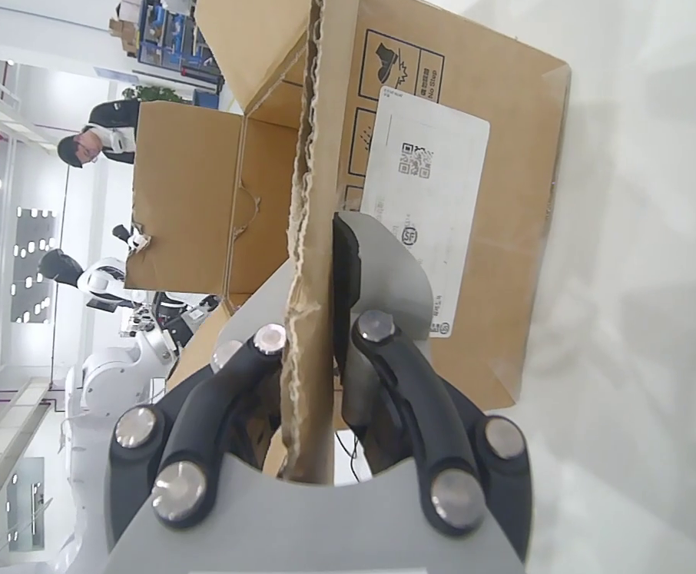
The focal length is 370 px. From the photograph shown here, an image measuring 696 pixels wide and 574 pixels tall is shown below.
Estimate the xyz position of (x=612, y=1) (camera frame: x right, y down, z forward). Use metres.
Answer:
(0.162, -0.171, 0.198)

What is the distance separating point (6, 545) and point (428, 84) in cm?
813.3

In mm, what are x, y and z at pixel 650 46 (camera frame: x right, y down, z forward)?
(167, -130, 182)

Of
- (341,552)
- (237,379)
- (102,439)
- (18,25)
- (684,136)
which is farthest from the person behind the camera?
(18,25)

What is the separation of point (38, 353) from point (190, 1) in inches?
248.10

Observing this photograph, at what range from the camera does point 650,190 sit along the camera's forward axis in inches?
7.41

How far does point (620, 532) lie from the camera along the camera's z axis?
0.205 metres

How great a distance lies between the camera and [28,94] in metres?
5.310

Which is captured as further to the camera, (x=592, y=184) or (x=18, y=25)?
(x=18, y=25)

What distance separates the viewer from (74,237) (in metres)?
6.177

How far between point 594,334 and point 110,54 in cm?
624.6

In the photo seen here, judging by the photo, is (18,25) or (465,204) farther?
(18,25)

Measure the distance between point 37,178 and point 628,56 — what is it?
8108 millimetres

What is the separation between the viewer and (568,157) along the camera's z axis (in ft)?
0.751

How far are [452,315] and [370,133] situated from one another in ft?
0.367

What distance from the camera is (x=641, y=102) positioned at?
189mm

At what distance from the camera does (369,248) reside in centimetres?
10.4

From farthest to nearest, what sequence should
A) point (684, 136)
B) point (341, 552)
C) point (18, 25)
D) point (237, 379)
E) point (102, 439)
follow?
point (18, 25) → point (102, 439) → point (684, 136) → point (237, 379) → point (341, 552)

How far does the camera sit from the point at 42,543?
533.3cm

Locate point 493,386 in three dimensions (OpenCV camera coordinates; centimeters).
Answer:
(9.3, 6.5, 25.0)

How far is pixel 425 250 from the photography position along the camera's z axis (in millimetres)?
197

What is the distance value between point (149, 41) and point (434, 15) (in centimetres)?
590.0

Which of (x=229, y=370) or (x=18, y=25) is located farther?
(x=18, y=25)
